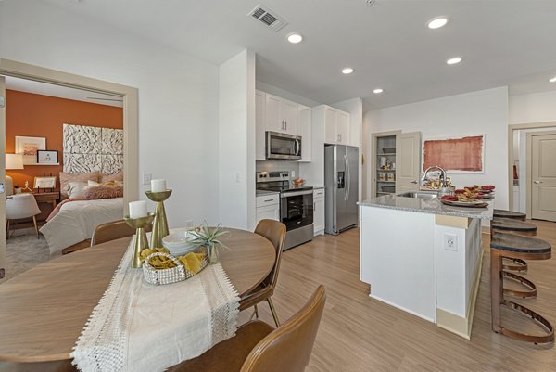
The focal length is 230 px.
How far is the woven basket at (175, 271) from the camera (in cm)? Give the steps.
Opposite edges: (142, 264), (205, 266)
Actual span ~ 25.6 cm
Span in the image = sqrt((205 - 142)**2 + (266 - 264)**2) = 63 px
Depth = focal length * actual span / span in the image = 230 * 25.6 / 63 = 93.5 cm
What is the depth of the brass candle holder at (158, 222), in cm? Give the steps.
Opposite edges: (158, 191), (161, 247)
Actual span ~ 28.7 cm
Span in the image = sqrt((161 - 158)**2 + (247 - 191)**2) = 56 px
Depth = focal length * actual span / span in the image = 230 * 28.7 / 56 = 117.9 cm
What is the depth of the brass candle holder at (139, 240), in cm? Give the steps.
Opposite edges: (129, 215), (136, 268)
Actual span ~ 24.3 cm
Span in the image = sqrt((136 - 129)**2 + (268 - 215)**2) = 53 px
Depth = focal length * actual span / span in the image = 230 * 24.3 / 53 = 105.5 cm
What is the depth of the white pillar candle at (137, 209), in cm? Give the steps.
Opposite edges: (128, 209), (147, 209)
Actual span ~ 8.4 cm
Span in the image = 147 - 128 = 19 px
Depth = focal length * actual span / span in the image = 230 * 8.4 / 19 = 101.7 cm
